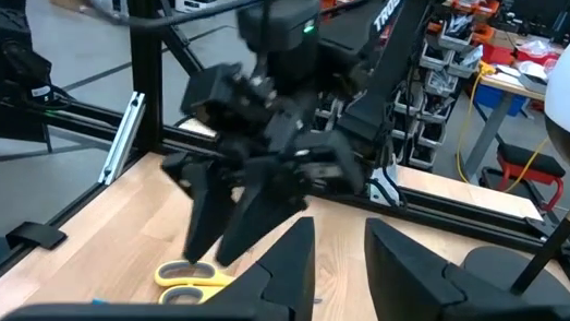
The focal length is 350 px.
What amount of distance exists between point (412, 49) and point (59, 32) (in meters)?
4.118

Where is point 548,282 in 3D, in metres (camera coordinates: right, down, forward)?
(0.365, 0.168, 0.454)

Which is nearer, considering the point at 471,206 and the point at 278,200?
the point at 278,200

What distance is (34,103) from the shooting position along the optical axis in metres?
0.636

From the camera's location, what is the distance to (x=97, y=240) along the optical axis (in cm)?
43.8

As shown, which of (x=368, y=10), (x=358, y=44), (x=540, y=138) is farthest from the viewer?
(x=540, y=138)

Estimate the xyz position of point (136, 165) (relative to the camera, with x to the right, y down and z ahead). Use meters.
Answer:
(-0.240, 0.008, 0.581)

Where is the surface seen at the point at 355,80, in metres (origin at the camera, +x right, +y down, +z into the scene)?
(0.074, -0.083, 0.361)

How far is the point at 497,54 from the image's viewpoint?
7.053ft

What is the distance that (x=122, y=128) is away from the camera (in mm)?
556

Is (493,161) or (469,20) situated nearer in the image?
(469,20)

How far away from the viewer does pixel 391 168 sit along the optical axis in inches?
23.57

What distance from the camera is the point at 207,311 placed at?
0.111 ft

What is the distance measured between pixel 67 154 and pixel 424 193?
194.3 cm

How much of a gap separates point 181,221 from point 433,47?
1.831m

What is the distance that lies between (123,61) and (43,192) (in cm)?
191.1

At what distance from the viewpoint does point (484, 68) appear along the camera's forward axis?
195.0cm

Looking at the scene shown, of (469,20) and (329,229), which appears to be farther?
(469,20)

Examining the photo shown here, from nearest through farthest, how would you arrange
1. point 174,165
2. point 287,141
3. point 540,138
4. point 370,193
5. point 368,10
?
point 287,141 < point 174,165 < point 368,10 < point 370,193 < point 540,138

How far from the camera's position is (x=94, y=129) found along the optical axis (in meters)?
0.624

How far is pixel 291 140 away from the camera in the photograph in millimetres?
266

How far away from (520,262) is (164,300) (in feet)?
1.580

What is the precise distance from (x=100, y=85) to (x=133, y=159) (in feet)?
8.237
